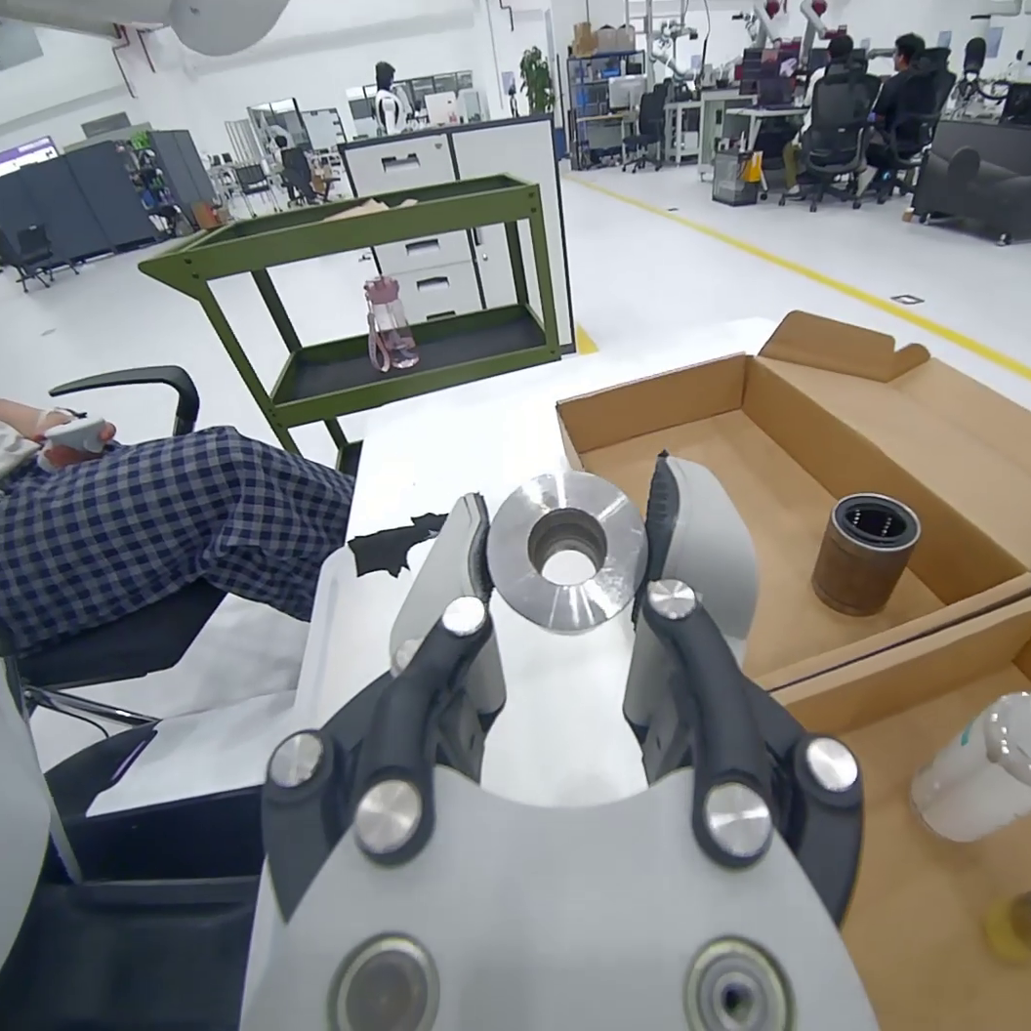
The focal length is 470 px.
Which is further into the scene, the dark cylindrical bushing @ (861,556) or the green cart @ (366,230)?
The green cart
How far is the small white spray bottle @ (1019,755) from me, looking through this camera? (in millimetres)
163 millimetres
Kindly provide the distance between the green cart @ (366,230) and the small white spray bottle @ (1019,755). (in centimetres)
100.9 centimetres
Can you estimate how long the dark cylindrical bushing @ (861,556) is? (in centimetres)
8.5 centimetres
